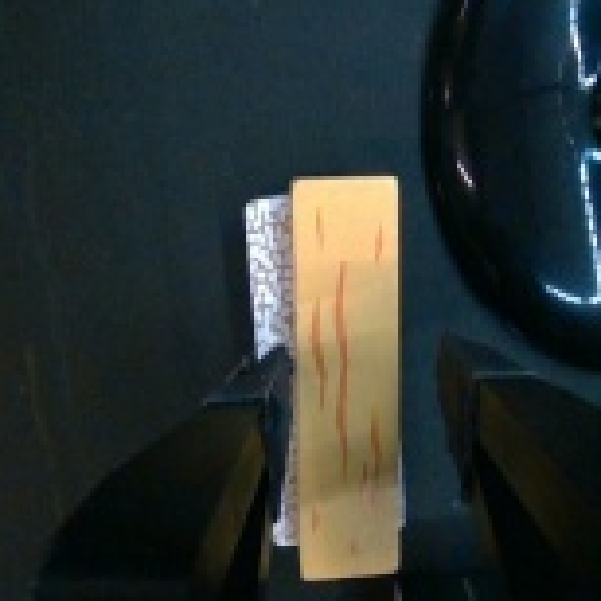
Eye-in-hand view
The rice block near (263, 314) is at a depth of 0.164 m.
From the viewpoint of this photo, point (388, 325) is 0.148 m away.
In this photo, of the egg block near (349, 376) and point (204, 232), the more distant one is point (204, 232).
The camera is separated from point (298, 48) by 0.176 m.
